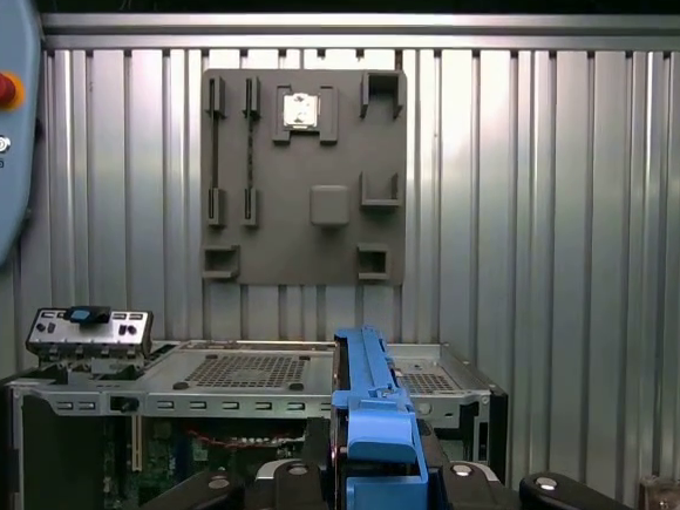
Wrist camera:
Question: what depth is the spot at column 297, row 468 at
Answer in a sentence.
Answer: From where the picture was taken, the spot at column 297, row 468 is about 111mm away.

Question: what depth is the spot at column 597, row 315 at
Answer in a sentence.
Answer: From where the picture was taken, the spot at column 597, row 315 is about 478mm away.

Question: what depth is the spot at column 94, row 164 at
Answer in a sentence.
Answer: From where the picture was taken, the spot at column 94, row 164 is about 475mm away.

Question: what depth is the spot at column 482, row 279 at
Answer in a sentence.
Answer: From where the picture was taken, the spot at column 482, row 279 is about 477mm away.

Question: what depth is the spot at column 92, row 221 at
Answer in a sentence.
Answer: From where the picture was taken, the spot at column 92, row 221 is about 477mm away.

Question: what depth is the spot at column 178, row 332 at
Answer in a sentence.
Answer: From where the picture was taken, the spot at column 178, row 332 is about 478mm away.

